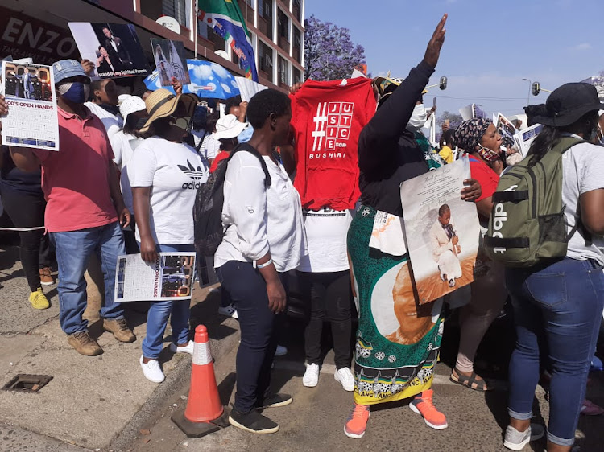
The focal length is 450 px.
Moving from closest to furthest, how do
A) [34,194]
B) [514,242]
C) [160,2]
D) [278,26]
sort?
[514,242] < [34,194] < [160,2] < [278,26]

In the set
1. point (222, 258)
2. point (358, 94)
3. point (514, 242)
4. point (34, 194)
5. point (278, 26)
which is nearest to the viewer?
point (514, 242)

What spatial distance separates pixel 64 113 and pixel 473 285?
313 cm

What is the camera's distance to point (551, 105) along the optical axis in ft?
7.16

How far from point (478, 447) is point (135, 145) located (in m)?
3.47

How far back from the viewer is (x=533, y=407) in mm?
3025

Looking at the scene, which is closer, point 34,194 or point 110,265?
point 110,265

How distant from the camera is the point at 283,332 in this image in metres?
4.00

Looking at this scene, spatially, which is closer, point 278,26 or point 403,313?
point 403,313

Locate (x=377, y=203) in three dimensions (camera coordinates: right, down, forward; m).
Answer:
(0.43, -0.13, 2.53)

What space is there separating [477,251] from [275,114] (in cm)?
139

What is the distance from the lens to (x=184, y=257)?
3.14 m

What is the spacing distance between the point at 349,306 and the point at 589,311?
151cm

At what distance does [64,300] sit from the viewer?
328 centimetres

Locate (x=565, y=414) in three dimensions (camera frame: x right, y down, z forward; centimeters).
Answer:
(134, 96, 227)

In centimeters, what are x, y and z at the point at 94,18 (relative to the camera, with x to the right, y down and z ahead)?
(-424, -424, 914)

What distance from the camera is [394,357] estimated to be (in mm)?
2678

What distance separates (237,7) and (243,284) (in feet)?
22.8

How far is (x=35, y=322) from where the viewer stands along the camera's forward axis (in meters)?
3.88

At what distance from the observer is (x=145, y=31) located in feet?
34.7

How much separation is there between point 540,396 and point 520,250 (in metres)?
1.67

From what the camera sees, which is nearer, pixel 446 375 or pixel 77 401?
pixel 77 401

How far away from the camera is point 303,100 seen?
3244 millimetres
